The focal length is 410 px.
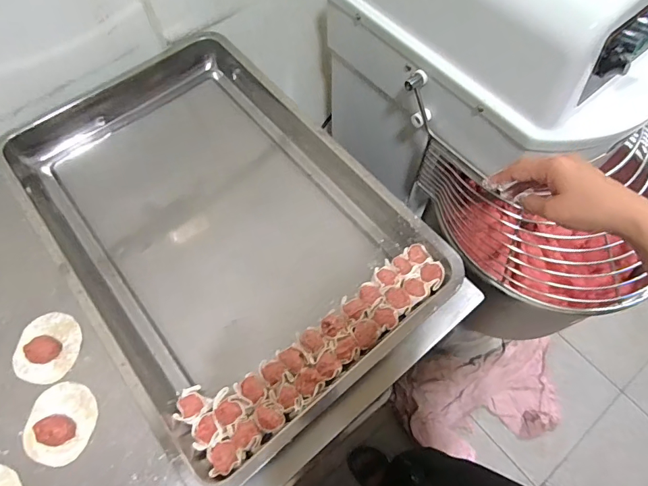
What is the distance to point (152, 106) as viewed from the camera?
0.688 metres

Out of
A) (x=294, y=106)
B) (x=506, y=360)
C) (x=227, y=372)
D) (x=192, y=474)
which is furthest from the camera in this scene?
(x=506, y=360)

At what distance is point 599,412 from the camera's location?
120.3 cm

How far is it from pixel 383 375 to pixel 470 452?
820 millimetres

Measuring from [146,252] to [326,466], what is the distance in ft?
2.835

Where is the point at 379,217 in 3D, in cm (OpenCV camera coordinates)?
(7.8, -3.7, 57.4)

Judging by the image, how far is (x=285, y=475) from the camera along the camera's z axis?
465 mm

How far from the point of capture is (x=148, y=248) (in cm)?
57.1

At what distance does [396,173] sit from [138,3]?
526mm

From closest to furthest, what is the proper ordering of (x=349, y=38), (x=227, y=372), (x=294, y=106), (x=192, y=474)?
(x=192, y=474)
(x=227, y=372)
(x=294, y=106)
(x=349, y=38)

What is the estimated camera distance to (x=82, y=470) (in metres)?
0.448

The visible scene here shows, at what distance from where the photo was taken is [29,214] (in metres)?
0.535

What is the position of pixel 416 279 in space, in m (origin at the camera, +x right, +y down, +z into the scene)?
(0.114, 0.045, 0.503)

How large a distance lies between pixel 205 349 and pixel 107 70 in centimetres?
47.6

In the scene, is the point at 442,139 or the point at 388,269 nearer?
the point at 388,269

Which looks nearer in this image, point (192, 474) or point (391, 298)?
point (192, 474)

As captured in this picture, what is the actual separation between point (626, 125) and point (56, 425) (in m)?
0.855

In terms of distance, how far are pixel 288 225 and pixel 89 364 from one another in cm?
30.1

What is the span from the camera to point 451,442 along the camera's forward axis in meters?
1.136

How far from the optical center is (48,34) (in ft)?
1.914

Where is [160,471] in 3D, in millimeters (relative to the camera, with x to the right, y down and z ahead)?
(-177, 249, 447)

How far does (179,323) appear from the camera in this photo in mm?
519

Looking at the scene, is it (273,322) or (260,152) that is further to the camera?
(260,152)
